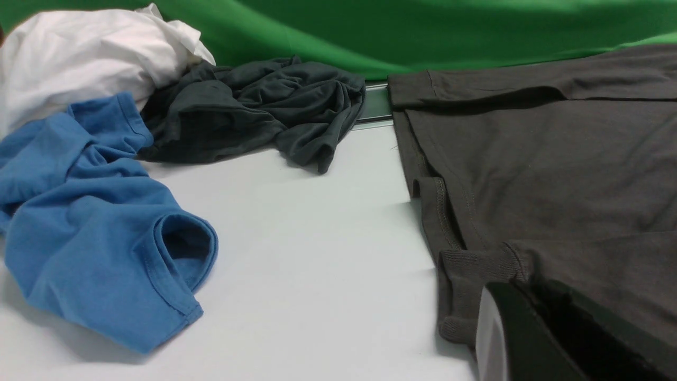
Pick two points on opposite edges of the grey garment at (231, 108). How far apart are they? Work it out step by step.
Actual span ~ 23.0 cm
Edge pixels: (147, 103), (357, 117)
Apparent span = sqrt((357 - 147)**2 + (117 - 103)**2) = 210 px
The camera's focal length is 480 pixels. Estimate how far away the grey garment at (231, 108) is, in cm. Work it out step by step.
Depth = focal length * actual span / apparent span = 480 * 23.0 / 210 = 52.6 cm
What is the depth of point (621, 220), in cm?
36.1
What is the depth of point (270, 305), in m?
0.319
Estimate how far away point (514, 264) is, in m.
0.330
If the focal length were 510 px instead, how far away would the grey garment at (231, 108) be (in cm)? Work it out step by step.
Depth = focal length * actual span / apparent span = 510 * 23.0 / 210 = 55.9 cm
